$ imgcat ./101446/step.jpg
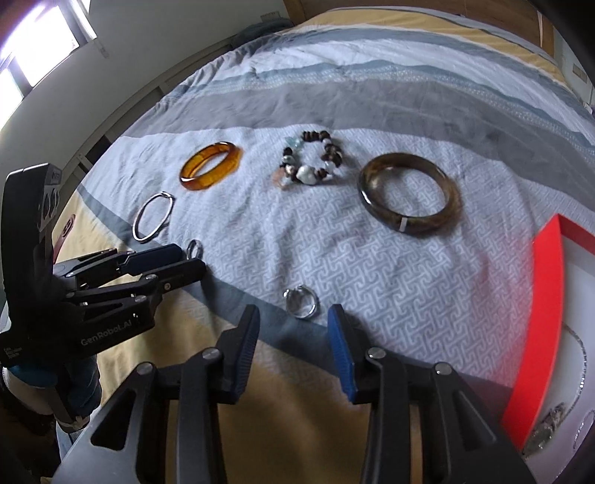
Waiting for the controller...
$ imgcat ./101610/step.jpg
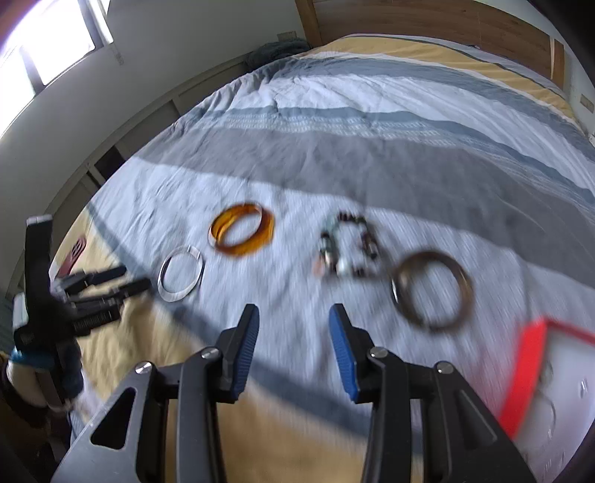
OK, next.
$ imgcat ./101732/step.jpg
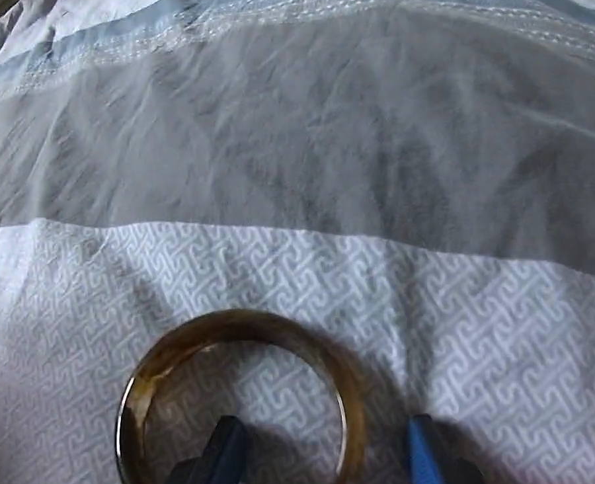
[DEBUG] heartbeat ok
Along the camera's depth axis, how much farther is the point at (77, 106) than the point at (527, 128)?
About 4.1 inches further away.
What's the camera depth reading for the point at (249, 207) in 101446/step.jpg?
Roughly 7.1 inches from the viewpoint.
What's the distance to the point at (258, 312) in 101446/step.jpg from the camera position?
4.7 inches from the camera.
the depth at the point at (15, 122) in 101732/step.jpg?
It's 10.8 inches away.
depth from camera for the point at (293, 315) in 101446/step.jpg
Its depth is about 5.0 inches.
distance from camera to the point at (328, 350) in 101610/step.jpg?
Estimated at 6.3 inches.
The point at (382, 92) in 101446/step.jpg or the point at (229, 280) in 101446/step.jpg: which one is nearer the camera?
The point at (229, 280) in 101446/step.jpg is nearer.
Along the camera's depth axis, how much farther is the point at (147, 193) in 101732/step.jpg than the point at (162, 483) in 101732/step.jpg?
Estimated 2.6 inches.
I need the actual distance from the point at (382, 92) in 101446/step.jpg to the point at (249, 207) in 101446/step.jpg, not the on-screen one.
Approximately 9.0 inches.
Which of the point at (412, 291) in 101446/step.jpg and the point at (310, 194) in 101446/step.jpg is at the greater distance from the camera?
The point at (310, 194) in 101446/step.jpg.
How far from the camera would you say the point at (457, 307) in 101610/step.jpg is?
I'd estimate 5.9 inches.
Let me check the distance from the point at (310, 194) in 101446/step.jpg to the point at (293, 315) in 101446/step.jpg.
That's roughly 3.6 inches.
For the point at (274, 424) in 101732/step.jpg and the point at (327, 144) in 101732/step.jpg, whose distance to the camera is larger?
The point at (327, 144) in 101732/step.jpg is the farther one.
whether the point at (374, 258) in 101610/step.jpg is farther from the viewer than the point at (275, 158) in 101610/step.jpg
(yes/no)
no
